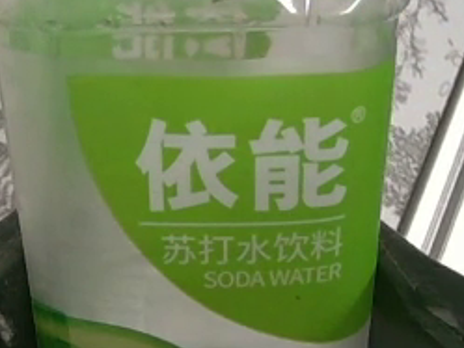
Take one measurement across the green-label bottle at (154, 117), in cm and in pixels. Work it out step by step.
Physical size ~ 4.9 cm
Opposite edges: (8, 117), (388, 117)
Size in the image = 388 - 8 = 380 px
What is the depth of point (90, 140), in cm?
8.9
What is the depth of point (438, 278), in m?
0.101
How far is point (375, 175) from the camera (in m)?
0.097
